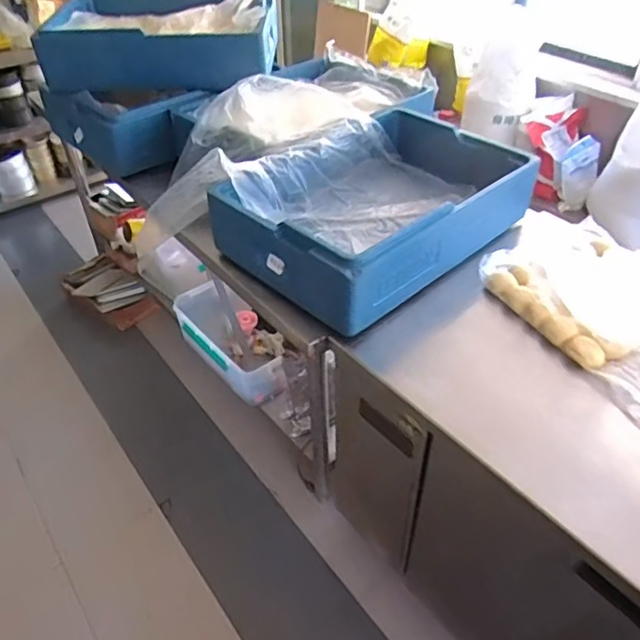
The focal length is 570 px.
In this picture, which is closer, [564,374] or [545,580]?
[564,374]

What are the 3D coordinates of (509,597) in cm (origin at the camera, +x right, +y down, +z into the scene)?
(45.6, 66.9, 137.0)

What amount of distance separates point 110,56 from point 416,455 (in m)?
1.59

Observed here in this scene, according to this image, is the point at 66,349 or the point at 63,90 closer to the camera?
the point at 63,90

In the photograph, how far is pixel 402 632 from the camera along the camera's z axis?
1517 millimetres

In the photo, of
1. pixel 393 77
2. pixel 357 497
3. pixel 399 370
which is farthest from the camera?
pixel 393 77

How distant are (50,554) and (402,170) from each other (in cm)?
158.3

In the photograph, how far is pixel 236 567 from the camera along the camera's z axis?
1704mm

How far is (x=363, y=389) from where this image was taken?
3.913 feet

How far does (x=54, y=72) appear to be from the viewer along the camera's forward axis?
1821 mm

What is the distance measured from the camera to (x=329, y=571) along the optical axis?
66.32 inches

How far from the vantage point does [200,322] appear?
204.8 cm

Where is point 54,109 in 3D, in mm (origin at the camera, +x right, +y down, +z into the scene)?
(-909, -722, 1948)

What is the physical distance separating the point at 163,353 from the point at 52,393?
46.1 cm

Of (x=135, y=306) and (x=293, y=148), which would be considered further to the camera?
(x=135, y=306)

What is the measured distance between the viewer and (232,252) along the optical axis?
1381mm

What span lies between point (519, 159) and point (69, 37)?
55.74 inches

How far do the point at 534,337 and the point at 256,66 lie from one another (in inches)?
48.68

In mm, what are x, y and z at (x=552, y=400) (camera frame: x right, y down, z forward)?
(451, 156, 1104)

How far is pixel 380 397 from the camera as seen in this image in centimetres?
115.4

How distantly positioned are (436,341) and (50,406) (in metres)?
1.67

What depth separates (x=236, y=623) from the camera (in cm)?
155.0

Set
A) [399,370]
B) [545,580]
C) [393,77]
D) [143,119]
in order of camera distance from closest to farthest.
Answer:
1. [399,370]
2. [545,580]
3. [143,119]
4. [393,77]
